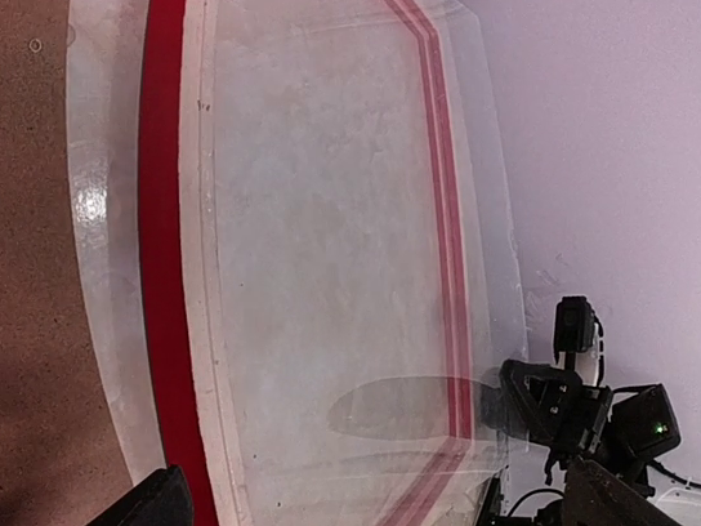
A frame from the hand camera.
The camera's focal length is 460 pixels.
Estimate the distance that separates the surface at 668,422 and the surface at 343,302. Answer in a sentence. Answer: It comes to 35.6 cm.
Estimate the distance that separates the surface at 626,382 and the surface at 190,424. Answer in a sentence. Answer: It comes to 65.5 cm.
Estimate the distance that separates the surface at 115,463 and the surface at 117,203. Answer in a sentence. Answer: It comes to 7.6 cm.
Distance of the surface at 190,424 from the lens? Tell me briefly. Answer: About 12.8 cm from the camera.
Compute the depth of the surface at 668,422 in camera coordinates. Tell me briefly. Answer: 35.0 cm.
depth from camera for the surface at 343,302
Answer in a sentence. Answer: That's 24.6 cm.
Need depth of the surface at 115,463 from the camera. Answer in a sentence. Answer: That's 11.0 cm.
